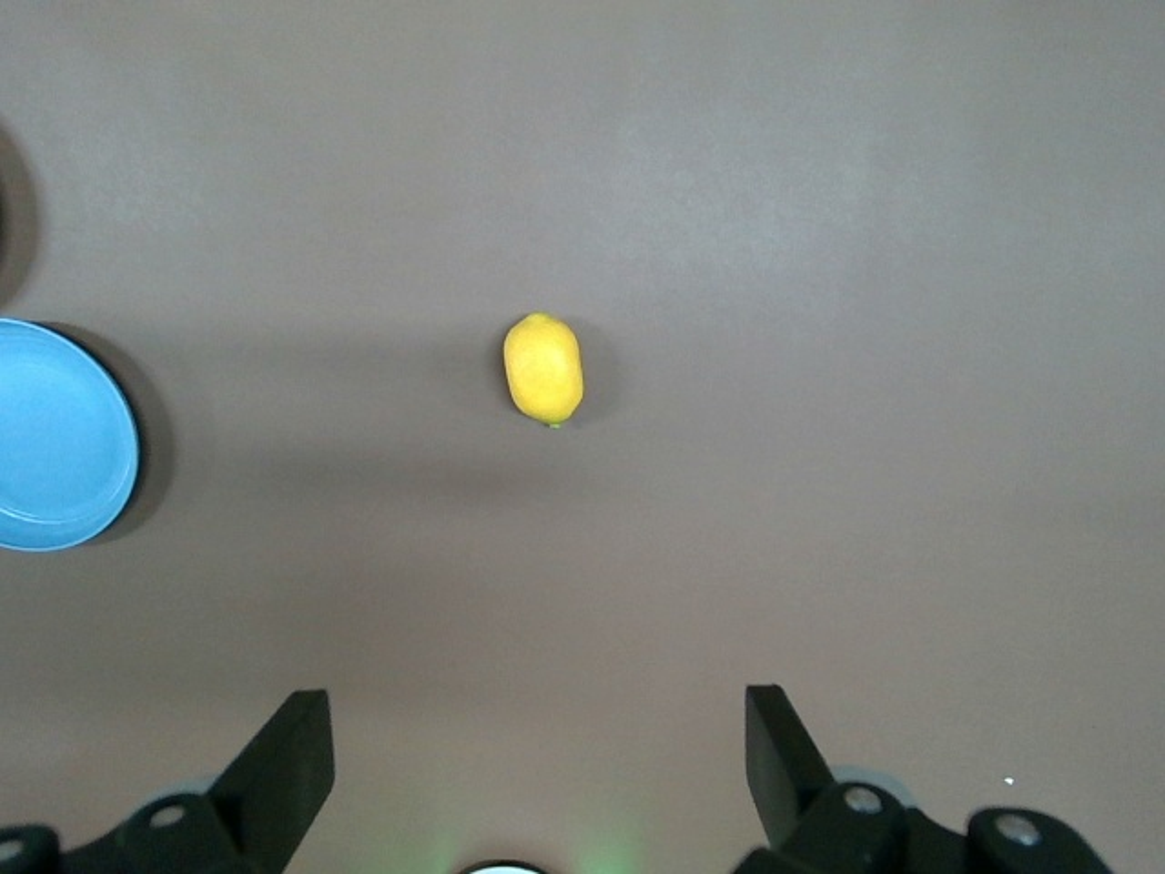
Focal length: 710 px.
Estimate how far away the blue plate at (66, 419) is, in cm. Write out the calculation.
Real size ≈ 17.9 cm
Edges: (69, 341), (69, 547)
Size in pixels = 547 - 341 = 206 px
Depth = focal length * real size / size in pixels = 710 * 17.9 / 206 = 61.7 cm
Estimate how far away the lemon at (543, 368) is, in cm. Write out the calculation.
Real size ≈ 9.0 cm
Edges: (535, 312), (552, 427)
Size in pixels = sqrt((552 - 535)^2 + (427 - 312)^2) = 116 px
Depth = focal length * real size / size in pixels = 710 * 9.0 / 116 = 55.1 cm
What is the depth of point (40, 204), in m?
0.560
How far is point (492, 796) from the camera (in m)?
0.682
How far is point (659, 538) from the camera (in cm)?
61.6
